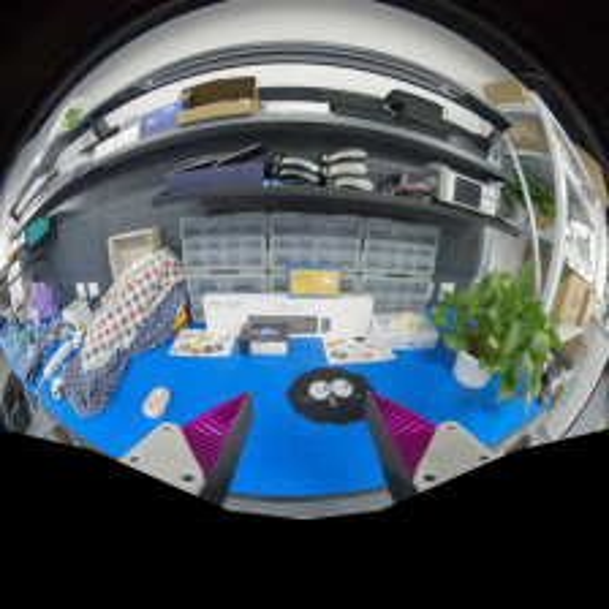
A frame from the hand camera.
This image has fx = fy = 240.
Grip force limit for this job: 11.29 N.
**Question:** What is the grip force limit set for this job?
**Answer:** 11.29 N

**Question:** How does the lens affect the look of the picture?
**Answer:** Strong fisheye distortion with dark edges

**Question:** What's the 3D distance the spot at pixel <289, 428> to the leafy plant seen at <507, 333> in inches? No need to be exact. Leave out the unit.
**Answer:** 22

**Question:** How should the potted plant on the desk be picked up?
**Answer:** By its pot, keeping it upright

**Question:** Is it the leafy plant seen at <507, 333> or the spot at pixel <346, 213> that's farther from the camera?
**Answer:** spot at pixel <346, 213>

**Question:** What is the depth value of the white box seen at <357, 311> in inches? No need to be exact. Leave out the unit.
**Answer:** 29

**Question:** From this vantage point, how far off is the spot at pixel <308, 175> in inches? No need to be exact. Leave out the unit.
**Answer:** 23

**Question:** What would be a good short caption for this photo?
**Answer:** Gripper over a blue-topped workbench

